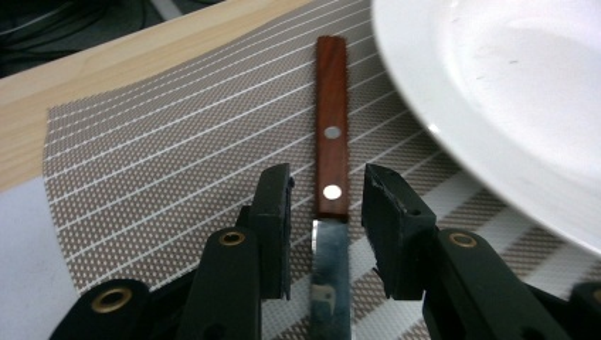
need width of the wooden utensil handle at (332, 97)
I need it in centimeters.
Probably around 1.2 cm.
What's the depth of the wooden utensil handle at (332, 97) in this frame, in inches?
Somewhere near 5.4 in.
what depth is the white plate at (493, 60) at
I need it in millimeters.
Depth: 154 mm.
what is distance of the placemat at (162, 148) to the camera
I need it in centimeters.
13.4 cm from the camera.
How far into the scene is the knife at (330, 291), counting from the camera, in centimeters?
Estimated at 10.8 cm.
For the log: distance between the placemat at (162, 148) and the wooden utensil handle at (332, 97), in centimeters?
I'd say 7.8 cm.
